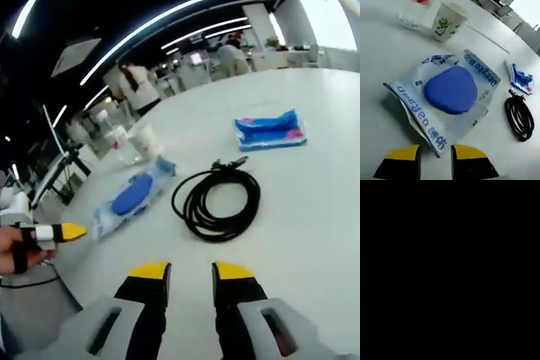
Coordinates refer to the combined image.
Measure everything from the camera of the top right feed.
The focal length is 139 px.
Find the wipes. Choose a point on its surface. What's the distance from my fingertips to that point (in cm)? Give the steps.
Where the fingertips would meet: pixel (433, 138), depth ≈ 12.4 cm
Wipes: pixel (449, 91), depth ≈ 20.6 cm
Forward = object depth − fingertip depth = 20.6 − 12.4 = 8.2 cm
Right of the fingertips ≈ 2.2 cm
Down from the fingertips ≈ -4.1 cm
Straight-line distance = √(forward² + right² + down²) = √(8.2² + 2.2² + (-4.1)²) = 9.4 cm
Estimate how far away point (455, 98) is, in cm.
20.5
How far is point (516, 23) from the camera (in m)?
3.017
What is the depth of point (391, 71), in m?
0.193
